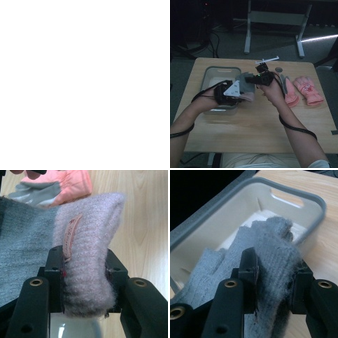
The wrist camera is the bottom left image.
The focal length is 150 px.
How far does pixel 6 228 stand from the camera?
5.03 inches

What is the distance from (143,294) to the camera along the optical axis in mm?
67

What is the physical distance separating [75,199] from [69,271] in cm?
29.8

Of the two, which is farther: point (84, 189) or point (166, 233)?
point (84, 189)

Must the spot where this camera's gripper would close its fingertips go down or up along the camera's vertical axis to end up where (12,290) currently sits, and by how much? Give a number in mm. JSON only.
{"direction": "down", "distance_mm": 20}

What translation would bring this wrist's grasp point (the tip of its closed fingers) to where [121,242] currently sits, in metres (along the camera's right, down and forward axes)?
(0.071, -0.029, 0.172)

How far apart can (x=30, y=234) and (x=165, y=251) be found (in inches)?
8.76

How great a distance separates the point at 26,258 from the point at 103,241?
6.2cm

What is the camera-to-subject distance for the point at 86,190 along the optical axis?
0.328m

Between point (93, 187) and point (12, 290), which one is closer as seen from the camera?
point (12, 290)

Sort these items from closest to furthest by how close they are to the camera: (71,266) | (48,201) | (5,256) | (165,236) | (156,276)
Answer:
(71,266) < (5,256) < (156,276) < (165,236) < (48,201)

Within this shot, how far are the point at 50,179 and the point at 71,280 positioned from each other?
1.086 ft

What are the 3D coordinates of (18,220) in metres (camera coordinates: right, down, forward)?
(-0.060, -0.031, 0.134)

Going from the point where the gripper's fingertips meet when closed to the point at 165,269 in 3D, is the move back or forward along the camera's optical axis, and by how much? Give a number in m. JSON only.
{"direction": "forward", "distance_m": 0.136}

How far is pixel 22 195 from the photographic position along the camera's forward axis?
0.375 metres

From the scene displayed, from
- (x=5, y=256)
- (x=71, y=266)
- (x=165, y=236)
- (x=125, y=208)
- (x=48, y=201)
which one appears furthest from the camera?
(x=48, y=201)

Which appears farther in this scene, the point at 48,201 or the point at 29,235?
the point at 48,201

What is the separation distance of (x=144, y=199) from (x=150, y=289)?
283mm

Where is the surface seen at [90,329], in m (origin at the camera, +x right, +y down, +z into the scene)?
(0.010, 0.116, 0.236)

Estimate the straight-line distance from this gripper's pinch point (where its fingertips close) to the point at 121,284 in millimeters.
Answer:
42

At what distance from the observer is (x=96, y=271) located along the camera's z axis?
0.083 metres

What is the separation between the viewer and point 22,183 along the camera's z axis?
1.163 feet

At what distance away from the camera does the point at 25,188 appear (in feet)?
1.215

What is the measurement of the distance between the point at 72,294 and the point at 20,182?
36.6 centimetres

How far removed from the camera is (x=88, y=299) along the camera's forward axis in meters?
0.080

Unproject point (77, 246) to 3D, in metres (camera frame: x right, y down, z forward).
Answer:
(-0.004, -0.005, 0.094)

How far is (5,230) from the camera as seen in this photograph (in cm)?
12.7
